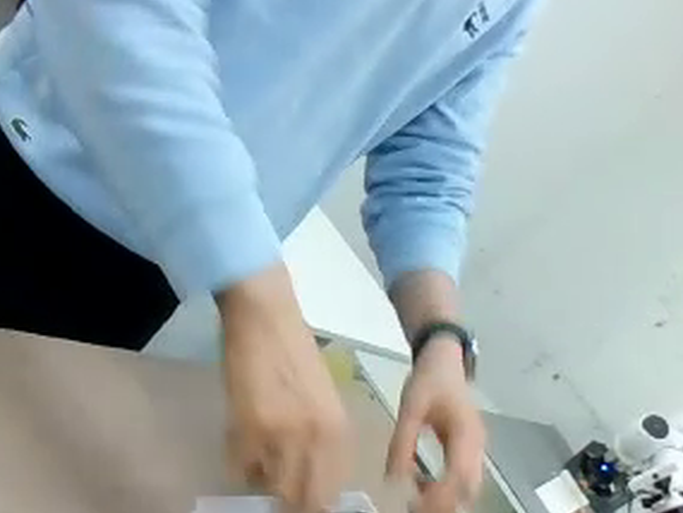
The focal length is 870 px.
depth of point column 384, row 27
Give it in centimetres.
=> 73.1 centimetres
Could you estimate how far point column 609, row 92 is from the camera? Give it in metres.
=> 3.258 metres
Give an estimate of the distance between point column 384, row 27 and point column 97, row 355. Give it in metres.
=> 0.388 metres
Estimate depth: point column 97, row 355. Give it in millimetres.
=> 764 millimetres
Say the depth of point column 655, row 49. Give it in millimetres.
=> 3174 millimetres
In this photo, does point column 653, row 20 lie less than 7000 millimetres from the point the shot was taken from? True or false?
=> true
